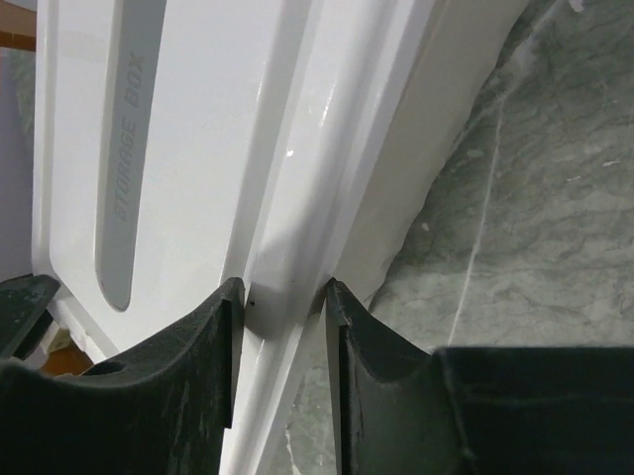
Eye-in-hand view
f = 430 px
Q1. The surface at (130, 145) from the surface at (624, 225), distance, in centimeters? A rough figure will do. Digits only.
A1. 24

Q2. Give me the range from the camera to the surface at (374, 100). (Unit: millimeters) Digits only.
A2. 110

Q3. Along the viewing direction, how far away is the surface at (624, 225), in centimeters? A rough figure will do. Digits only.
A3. 22

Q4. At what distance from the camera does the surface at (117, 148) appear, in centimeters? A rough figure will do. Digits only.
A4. 19

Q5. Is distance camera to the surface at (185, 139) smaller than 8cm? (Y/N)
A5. N

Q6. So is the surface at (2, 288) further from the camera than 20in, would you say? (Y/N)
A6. N

